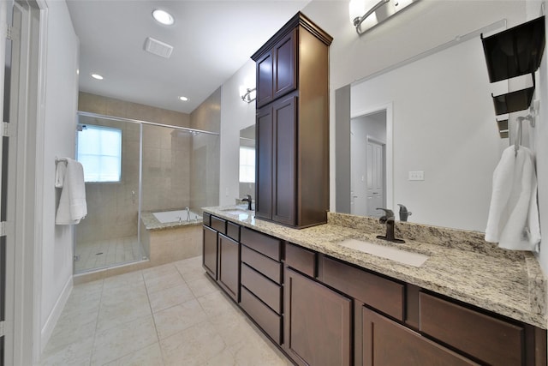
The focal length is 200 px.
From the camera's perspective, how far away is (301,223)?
1.56m

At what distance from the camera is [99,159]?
338cm

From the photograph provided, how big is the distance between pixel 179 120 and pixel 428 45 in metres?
4.93

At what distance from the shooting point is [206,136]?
3.92 m

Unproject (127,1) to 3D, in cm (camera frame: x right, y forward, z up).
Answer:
(-138, 188, 171)

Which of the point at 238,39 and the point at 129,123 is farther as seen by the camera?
the point at 129,123

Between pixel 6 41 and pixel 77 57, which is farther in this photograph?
pixel 77 57

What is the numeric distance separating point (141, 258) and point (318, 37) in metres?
3.53

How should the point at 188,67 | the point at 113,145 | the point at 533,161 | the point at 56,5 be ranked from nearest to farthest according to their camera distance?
the point at 533,161
the point at 56,5
the point at 188,67
the point at 113,145

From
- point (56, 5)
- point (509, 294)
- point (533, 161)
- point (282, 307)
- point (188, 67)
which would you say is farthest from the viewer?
point (188, 67)

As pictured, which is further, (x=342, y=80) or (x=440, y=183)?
(x=342, y=80)

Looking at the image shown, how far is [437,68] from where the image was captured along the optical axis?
1.20 metres

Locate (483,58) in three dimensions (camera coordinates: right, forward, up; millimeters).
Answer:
(1091, 1045, 647)

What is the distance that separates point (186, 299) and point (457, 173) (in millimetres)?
2503

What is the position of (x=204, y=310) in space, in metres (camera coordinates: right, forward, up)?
(-0.66, 1.91, -1.21)

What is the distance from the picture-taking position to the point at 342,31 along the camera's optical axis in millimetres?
1687

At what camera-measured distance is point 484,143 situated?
1.04 m

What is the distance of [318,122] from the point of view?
5.58 feet

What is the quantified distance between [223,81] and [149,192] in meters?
2.43

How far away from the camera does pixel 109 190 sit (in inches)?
140

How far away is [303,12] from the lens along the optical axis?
6.48 feet

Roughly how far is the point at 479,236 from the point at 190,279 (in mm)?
2740

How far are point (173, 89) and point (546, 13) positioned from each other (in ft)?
14.0
